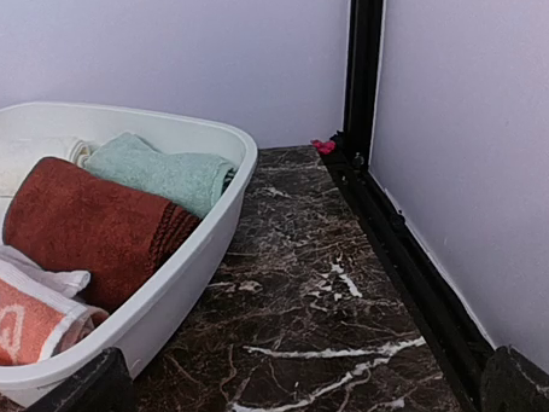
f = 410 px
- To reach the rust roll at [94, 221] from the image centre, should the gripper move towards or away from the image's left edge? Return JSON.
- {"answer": "towards"}
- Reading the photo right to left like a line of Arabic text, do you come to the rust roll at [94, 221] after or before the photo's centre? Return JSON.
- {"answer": "after"}
